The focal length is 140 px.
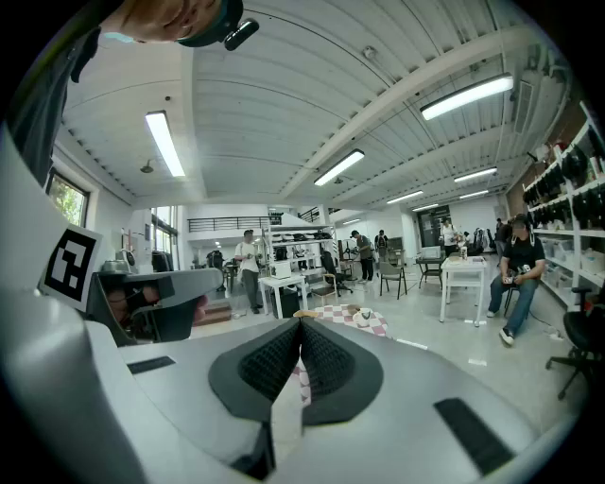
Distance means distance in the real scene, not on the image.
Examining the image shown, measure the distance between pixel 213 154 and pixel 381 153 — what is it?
9.915 feet

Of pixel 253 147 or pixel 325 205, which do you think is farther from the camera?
pixel 325 205

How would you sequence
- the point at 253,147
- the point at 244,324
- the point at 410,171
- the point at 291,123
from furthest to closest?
the point at 410,171 → the point at 244,324 → the point at 253,147 → the point at 291,123

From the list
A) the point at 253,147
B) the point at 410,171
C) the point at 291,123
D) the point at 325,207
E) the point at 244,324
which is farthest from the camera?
the point at 325,207

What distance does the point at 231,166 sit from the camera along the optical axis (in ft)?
7.392

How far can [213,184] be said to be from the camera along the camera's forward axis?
106.18 inches

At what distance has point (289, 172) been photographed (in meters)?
2.819

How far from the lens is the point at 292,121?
1525 mm

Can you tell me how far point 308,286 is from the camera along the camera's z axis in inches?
137.89

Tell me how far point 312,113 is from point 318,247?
214.94 inches

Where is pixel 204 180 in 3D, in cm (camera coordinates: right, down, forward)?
(-200.6, -129.3, 243.6)

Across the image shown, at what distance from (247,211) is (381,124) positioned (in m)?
7.400

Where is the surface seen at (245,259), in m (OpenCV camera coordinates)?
(-1.239, 0.350, 2.933)

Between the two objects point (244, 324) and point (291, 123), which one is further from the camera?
point (244, 324)

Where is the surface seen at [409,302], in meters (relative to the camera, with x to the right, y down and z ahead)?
(2.030, 1.118, 2.223)

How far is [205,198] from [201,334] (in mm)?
2857

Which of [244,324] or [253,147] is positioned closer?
[253,147]

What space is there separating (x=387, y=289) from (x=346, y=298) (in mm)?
1062

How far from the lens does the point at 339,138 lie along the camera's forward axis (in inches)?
69.22

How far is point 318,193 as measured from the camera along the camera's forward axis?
4.140 metres

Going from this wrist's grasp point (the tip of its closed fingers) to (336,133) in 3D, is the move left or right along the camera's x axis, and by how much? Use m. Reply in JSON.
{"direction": "right", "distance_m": 0.503}

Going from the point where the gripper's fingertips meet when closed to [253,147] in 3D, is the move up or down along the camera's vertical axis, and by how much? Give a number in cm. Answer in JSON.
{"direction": "up", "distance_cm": 154.1}

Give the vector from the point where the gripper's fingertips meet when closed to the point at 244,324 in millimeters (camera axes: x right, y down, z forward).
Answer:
(-1053, 1424, 2167)

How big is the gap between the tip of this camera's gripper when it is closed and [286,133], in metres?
2.317

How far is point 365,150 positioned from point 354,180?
1087mm

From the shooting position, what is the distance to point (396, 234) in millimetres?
4988

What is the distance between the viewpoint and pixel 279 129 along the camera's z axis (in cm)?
164.9
